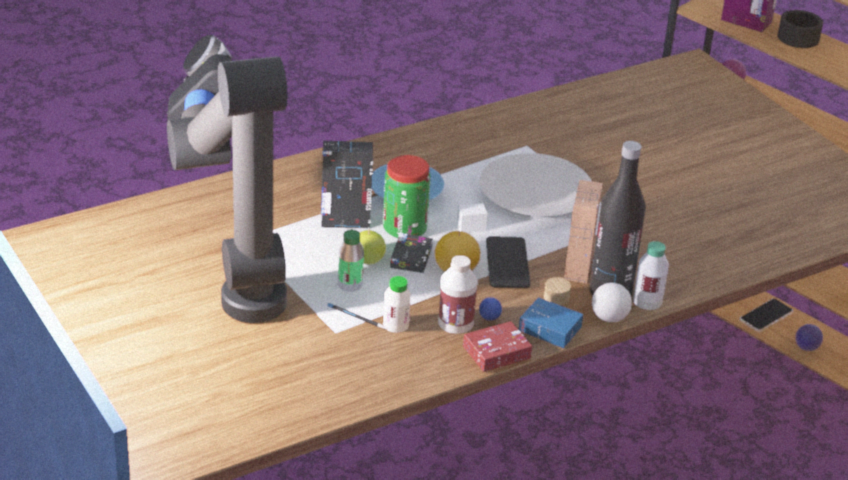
The jar at <406, 196> lies at roughly 2.94 metres from the camera.
Going straight from the bottle at <620, 226> to the box at <411, 253> covers 0.39 metres.
The distance between the lens and the block at <472, 217> is 3.02 metres.
The box at <411, 253> sits 2.94 metres from the camera.
Of the spot at <758, 35> and the spot at <324, 174>, the shallower in depth is the spot at <324, 174>.
The range from the camera to the bottle at <620, 226> is 2.79 metres.
Relative to the camera, the spot at <776, 398> sits at a depth of 3.93 metres.
Measured from the camera, the farther of the spot at <298, 69> and the spot at <482, 217> is the spot at <298, 69>.
